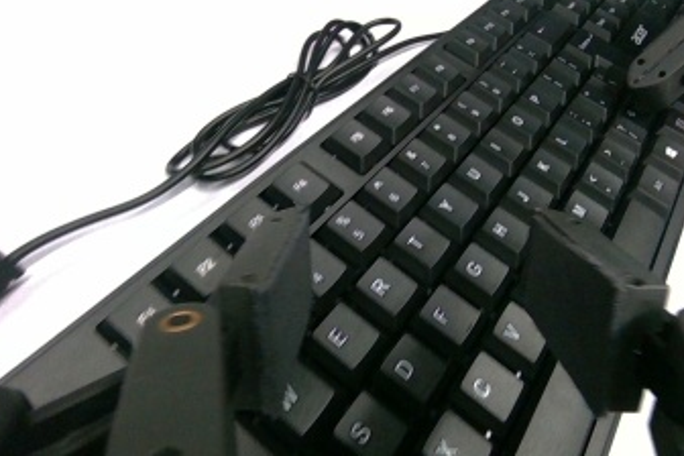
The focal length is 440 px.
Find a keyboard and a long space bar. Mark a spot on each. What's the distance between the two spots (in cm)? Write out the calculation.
Keyboard: pixel (501, 131), depth ≈ 17.6 cm
Long space bar: pixel (562, 420), depth ≈ 11.6 cm
Offset across the image ≈ 8.7 cm
Depth offset = 17.6 − 11.6 = 6.0 cm
Total distance = √(offset across the image² + depth offset²) = √(8.7² + 6.0²) = 10.6 cm
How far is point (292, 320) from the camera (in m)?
0.078
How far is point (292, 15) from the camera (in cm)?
23.1
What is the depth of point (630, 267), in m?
0.072
